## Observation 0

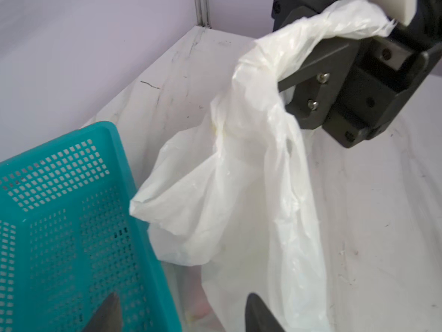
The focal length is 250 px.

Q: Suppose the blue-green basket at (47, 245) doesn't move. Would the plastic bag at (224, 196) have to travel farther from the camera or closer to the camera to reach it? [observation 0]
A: farther
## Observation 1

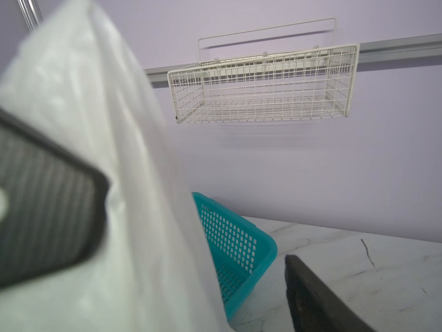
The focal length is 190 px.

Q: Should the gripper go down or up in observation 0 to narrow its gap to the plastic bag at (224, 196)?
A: up
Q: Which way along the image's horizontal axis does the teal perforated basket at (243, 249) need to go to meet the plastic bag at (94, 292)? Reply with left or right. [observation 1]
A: left
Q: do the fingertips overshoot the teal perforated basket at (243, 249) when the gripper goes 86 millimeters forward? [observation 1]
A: Nope.
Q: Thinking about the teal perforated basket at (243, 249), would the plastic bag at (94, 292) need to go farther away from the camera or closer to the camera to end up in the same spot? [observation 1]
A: farther
